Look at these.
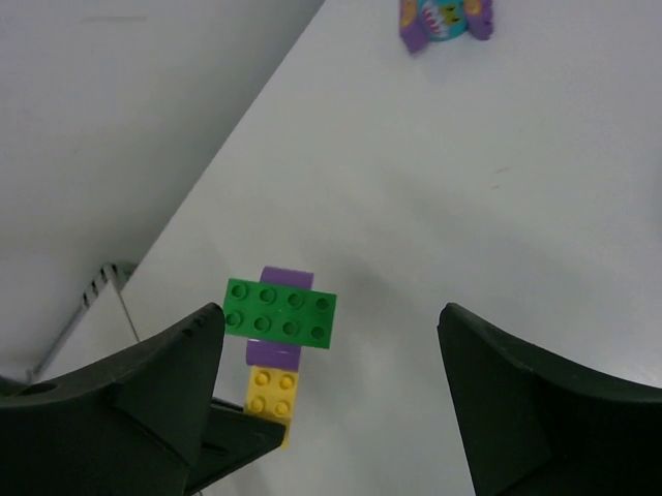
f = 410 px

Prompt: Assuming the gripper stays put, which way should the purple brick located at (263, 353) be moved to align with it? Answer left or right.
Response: Right.

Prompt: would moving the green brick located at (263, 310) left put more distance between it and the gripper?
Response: Yes.

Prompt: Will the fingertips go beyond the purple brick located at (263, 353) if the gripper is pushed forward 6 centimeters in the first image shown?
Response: Yes.

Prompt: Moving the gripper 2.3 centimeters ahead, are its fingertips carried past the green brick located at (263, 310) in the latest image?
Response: No.

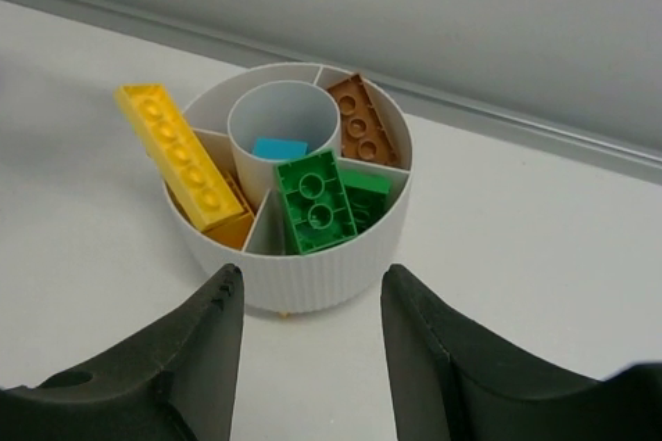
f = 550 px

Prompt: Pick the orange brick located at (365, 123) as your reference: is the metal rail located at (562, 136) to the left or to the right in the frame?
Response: Right.

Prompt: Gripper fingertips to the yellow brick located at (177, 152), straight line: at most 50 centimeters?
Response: Yes.

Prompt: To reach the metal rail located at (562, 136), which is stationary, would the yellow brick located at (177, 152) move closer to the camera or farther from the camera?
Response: Farther.

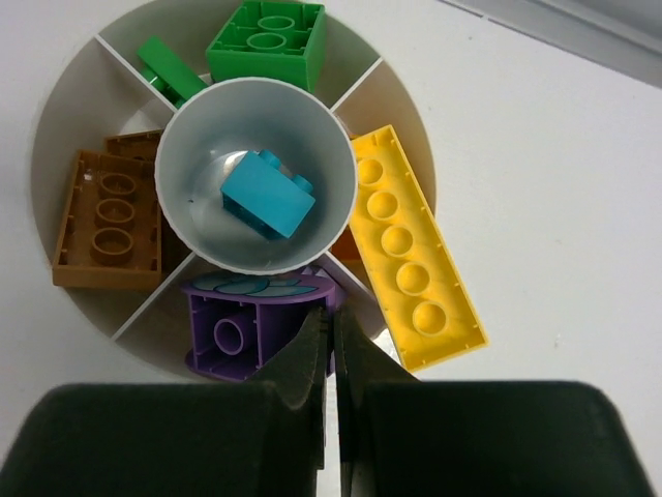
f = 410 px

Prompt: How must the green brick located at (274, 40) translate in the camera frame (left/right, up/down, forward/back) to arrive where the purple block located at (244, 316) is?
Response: Left by 0.8 centimeters, down by 9.8 centimeters, back by 1.2 centimeters.

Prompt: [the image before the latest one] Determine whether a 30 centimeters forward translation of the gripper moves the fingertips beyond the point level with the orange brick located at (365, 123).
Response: Yes.

